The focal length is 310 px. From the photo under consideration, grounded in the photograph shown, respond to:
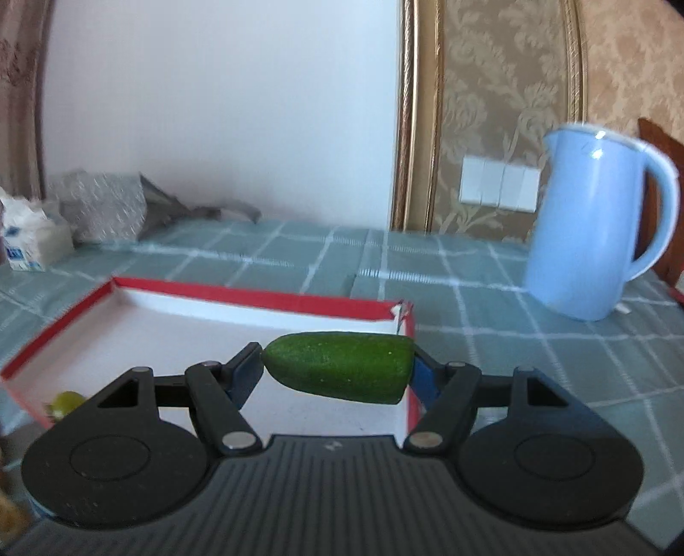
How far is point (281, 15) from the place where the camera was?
544 millimetres

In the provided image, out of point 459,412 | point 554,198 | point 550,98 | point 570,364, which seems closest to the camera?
point 459,412

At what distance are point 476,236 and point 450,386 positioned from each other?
60.0 cm

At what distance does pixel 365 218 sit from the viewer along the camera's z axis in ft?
2.34

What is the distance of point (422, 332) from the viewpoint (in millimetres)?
293

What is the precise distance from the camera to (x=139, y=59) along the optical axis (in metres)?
0.61

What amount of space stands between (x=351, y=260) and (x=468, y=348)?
0.699ft

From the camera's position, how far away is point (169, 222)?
0.55 metres

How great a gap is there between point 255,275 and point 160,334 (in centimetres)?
15.1

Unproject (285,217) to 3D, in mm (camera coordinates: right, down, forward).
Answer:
(-110, -126, 740)

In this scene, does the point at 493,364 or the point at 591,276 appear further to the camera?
the point at 591,276

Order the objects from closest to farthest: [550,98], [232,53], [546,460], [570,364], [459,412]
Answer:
[546,460] < [459,412] < [570,364] < [550,98] < [232,53]

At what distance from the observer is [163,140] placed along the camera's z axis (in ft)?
2.30

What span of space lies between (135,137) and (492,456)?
3.161 ft

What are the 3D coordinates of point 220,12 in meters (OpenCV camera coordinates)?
(-0.272, -0.627, 0.548)

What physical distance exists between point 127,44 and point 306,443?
3.424ft

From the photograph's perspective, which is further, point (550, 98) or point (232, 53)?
point (232, 53)

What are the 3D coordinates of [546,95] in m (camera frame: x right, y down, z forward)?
(0.431, -0.352, 0.460)

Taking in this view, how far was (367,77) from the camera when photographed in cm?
58.6

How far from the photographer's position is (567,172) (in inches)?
11.61

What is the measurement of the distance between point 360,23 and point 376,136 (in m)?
0.27

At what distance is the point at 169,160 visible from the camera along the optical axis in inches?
28.42

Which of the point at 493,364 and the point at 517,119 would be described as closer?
the point at 493,364
